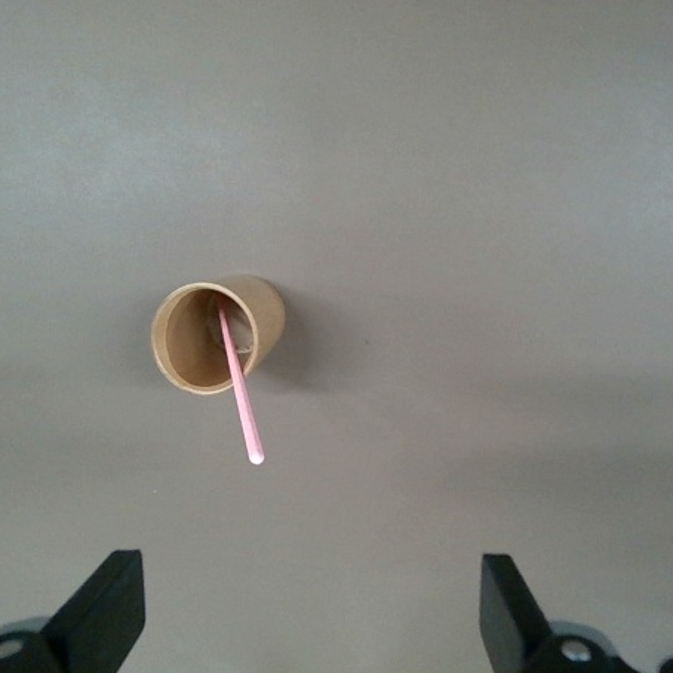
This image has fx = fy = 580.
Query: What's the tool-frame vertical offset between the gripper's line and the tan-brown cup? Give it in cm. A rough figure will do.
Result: Up: 4 cm
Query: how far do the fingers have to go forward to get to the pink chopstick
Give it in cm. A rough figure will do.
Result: ~21 cm
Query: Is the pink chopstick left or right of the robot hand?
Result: Left
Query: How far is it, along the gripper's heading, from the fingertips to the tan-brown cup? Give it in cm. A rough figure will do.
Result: ~31 cm
